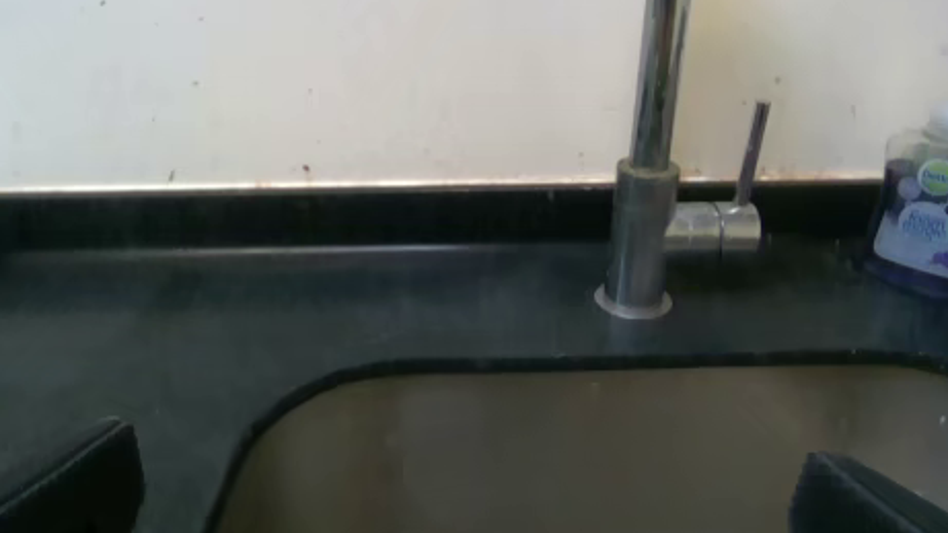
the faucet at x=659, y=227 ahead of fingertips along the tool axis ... 29 cm
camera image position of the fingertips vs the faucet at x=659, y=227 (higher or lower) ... Lower
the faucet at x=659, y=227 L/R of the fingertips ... Right
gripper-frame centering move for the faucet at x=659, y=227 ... 11 cm to the right and 11 cm down
